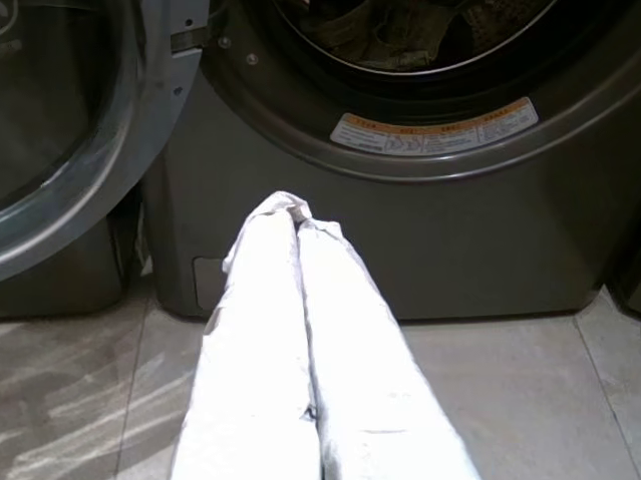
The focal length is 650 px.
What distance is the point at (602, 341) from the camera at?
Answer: Approx. 1043 millimetres.
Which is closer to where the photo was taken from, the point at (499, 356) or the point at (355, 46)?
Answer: The point at (355, 46).
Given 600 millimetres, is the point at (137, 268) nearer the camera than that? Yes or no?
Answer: No.
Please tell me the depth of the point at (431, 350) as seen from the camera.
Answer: Approx. 997 millimetres.
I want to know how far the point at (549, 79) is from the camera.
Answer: Approx. 799 millimetres.
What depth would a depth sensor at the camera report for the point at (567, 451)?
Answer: Approx. 896 millimetres.
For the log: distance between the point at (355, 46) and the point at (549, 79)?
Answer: Approx. 235 millimetres.
